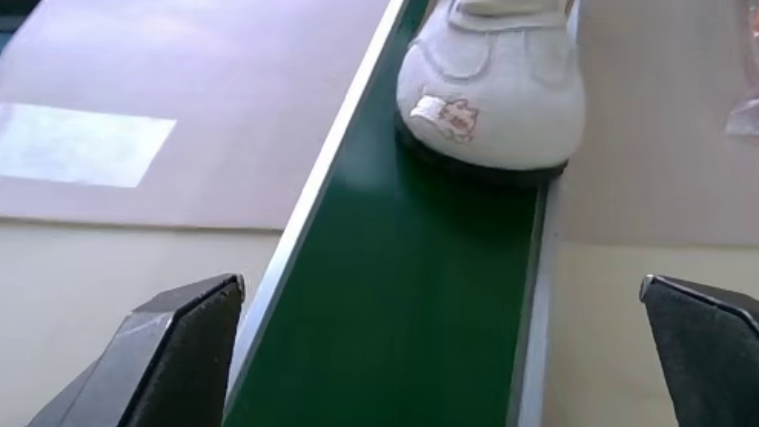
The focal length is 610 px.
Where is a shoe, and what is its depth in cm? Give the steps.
Location: (492, 105)
Edges: (419, 31), (573, 42)
Size in the image = sqrt((573 - 419)**2 + (42 - 31)**2) = 154 px
Actual size ~ 5.7 cm
Distance = focal length * actual size / size in the image = 610 * 5.7 / 154 = 22.6 cm
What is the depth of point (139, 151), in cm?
34.2
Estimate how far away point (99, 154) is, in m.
0.340
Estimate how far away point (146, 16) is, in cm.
41.8
